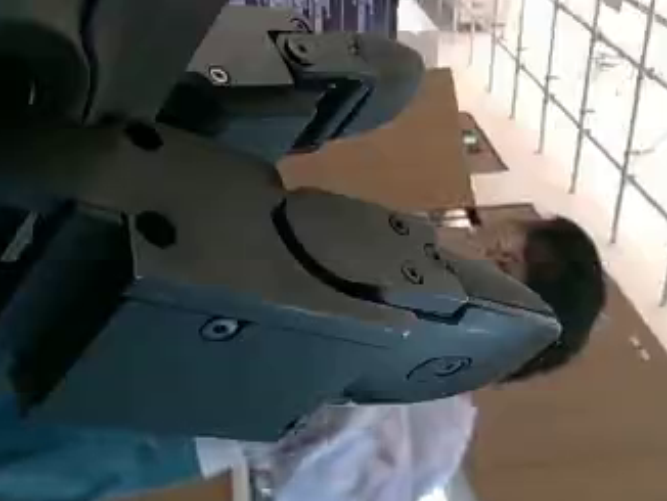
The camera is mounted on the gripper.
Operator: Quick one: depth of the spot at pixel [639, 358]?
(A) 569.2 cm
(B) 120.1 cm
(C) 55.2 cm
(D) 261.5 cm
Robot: D
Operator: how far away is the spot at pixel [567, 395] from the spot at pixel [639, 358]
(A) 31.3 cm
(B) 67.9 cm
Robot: A
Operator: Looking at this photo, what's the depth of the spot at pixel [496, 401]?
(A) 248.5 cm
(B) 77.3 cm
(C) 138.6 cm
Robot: A
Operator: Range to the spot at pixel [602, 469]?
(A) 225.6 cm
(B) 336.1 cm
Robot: A
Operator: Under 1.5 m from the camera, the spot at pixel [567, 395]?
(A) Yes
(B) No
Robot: B
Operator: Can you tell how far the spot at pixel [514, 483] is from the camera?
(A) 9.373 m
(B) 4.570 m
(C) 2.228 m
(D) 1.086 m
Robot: C
